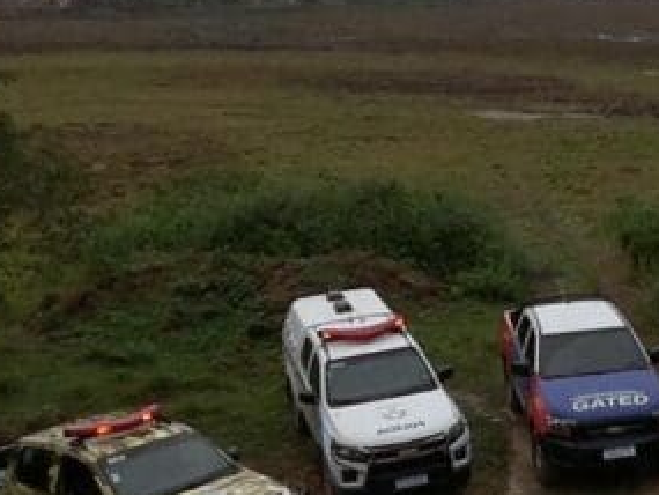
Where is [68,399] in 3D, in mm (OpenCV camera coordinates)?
(-3556, 2080, 19159)

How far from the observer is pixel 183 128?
46.8 metres

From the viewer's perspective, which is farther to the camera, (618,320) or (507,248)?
(507,248)

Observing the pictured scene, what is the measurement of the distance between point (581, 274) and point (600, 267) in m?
0.71

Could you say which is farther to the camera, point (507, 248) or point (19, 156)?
point (507, 248)

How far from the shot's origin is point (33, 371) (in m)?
20.4

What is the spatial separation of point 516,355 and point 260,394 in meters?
4.20

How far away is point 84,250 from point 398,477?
1163cm

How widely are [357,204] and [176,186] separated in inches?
340

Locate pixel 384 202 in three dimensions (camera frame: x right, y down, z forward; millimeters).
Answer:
(1062, -858, 25458)

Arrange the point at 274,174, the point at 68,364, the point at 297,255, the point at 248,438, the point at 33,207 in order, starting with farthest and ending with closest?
the point at 274,174 → the point at 297,255 → the point at 68,364 → the point at 248,438 → the point at 33,207

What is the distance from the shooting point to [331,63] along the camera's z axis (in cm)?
7251

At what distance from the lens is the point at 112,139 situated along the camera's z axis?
4410cm

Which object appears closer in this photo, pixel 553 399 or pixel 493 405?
pixel 553 399

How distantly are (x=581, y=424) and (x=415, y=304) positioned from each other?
331 inches

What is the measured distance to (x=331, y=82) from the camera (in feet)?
207

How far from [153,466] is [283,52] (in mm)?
68782

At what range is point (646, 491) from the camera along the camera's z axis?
46.4ft

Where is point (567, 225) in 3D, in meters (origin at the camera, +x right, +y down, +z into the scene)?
(5.07, -0.46, 28.12)

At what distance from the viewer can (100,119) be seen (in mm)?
49988

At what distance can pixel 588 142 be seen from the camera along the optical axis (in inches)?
1606

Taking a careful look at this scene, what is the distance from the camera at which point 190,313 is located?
22.0 m

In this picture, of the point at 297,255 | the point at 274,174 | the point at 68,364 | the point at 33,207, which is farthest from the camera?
the point at 274,174
